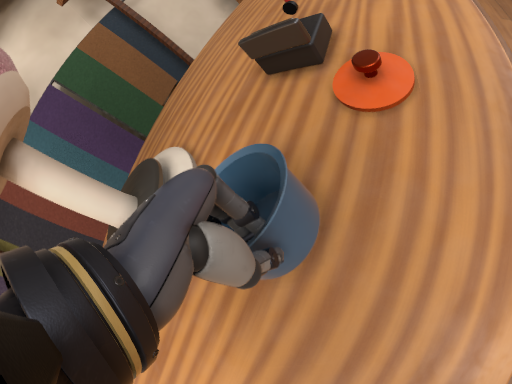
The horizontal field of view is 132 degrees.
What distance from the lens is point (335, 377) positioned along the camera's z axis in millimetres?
180

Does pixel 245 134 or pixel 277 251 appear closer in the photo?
pixel 277 251

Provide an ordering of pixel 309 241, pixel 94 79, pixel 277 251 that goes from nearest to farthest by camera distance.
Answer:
1. pixel 277 251
2. pixel 309 241
3. pixel 94 79

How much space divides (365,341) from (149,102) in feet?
5.540

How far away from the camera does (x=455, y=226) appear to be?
169 millimetres

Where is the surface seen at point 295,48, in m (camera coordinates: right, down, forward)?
(0.077, -0.280, 0.368)

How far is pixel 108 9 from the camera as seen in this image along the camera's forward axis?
3.388 ft

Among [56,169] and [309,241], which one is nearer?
[309,241]

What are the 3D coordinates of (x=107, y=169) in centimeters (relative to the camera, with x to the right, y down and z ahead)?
(-97.8, -14.8, 123.8)

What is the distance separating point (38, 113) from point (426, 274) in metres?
1.706

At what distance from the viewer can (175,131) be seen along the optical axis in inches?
26.63

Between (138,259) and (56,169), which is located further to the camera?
(56,169)

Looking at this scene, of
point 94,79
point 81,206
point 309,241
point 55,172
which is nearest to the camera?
point 309,241

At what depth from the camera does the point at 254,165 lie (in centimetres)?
26.1

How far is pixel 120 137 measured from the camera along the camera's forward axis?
1.273 metres

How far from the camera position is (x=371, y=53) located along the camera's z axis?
260 mm

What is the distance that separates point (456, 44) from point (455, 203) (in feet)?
0.990

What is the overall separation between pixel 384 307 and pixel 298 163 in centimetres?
23.2

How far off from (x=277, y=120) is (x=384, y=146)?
206 mm

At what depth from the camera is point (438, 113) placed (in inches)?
8.54

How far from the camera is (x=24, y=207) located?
82.1cm

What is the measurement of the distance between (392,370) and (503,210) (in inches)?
8.28

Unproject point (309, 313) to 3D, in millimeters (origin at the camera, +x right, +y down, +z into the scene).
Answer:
(64, 145, 234)
